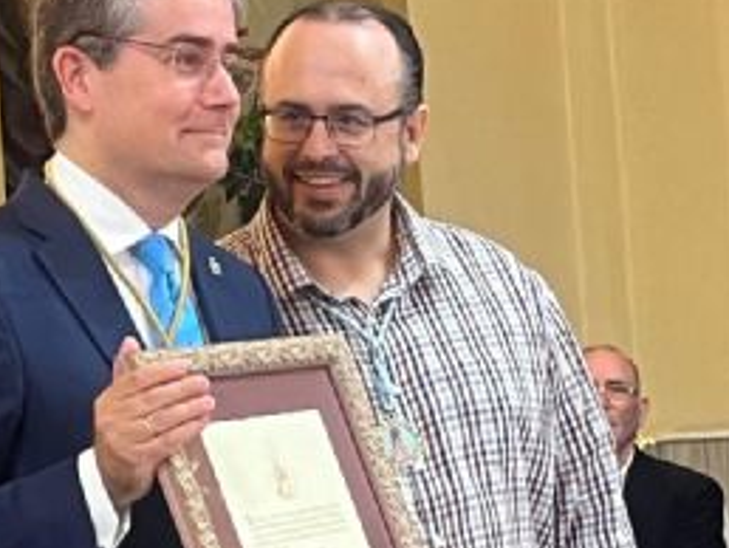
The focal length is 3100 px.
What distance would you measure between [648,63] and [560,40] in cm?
28

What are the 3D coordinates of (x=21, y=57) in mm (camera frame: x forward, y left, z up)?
(7026, 776, 488)

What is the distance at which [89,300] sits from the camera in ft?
8.84

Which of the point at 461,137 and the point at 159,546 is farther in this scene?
the point at 461,137

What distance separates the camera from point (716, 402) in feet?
27.8

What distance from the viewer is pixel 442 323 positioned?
320 centimetres

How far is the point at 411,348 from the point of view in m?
3.17

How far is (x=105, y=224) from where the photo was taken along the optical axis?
2734mm

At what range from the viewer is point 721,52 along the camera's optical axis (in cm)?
850

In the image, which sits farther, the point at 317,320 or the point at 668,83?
the point at 668,83

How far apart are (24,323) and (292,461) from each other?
275mm

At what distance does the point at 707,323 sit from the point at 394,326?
5.37 meters

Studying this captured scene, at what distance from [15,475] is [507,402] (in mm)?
715

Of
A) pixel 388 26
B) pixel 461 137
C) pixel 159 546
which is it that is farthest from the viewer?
pixel 461 137

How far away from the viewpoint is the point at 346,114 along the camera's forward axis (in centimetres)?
306

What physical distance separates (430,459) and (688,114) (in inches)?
215

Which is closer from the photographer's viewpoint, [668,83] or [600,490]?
[600,490]

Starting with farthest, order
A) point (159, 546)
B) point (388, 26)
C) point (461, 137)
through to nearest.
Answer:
point (461, 137)
point (388, 26)
point (159, 546)

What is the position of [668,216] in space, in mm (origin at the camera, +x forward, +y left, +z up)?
(8532, -831, 158)

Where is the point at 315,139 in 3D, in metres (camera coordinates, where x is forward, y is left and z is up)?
(3.07, 0.05, 0.13)

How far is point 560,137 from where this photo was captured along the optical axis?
8450mm

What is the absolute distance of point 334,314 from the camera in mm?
3162

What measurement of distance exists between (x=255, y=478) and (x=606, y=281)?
589 cm
